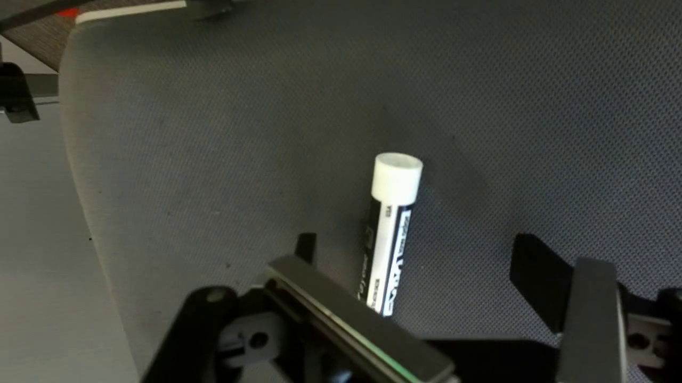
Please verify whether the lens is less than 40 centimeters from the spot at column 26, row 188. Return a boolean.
false
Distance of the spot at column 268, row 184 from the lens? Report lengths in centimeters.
The spot at column 268, row 184 has a depth from the camera of 18.7 centimeters.
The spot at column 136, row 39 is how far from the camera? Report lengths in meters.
The depth of the spot at column 136, row 39 is 0.178 meters.
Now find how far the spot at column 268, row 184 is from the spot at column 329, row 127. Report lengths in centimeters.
Taking depth into account, the spot at column 329, row 127 and the spot at column 268, row 184 are 4.2 centimeters apart.
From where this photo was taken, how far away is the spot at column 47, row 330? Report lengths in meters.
The spot at column 47, row 330 is at a depth of 0.506 meters.
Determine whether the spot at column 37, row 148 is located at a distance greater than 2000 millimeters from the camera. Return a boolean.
false
